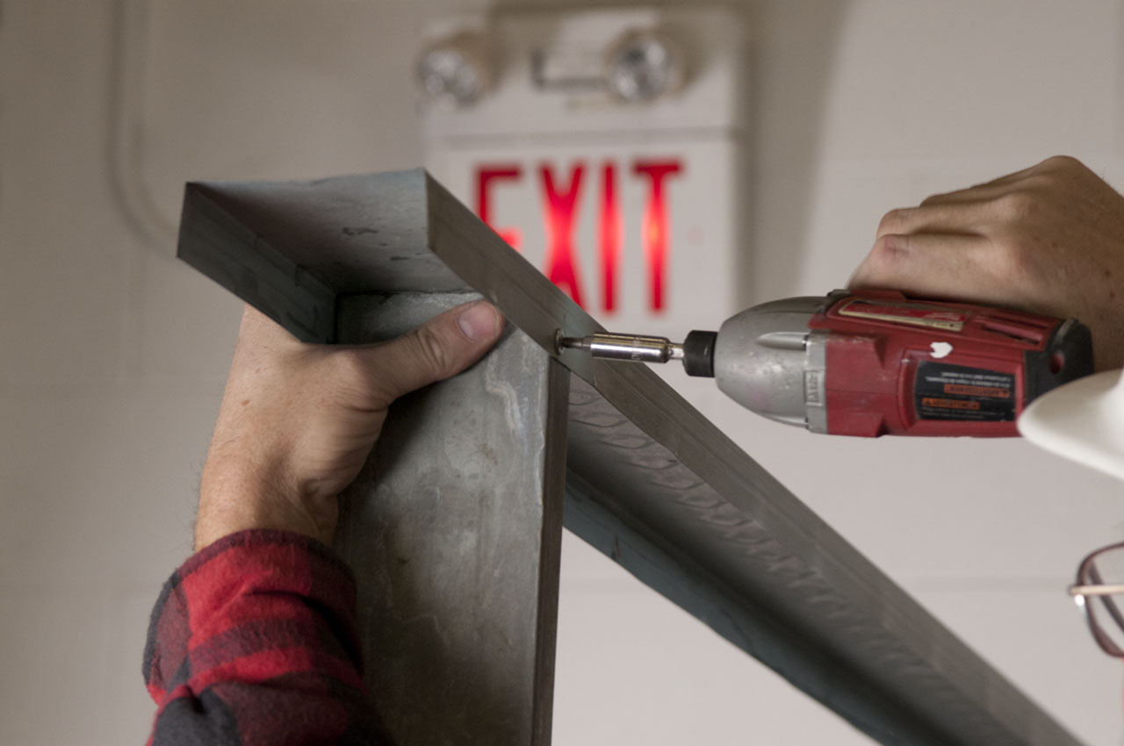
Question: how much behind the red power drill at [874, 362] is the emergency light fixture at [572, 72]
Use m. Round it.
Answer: 0.9

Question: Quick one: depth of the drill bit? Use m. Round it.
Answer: 0.6

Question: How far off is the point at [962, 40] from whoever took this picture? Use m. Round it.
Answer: 1.6

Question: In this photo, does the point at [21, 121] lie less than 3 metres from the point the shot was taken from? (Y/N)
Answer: Y

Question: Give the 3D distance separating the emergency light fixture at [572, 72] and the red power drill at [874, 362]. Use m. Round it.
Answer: 1.0

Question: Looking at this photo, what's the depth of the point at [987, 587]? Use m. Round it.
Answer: 1.6

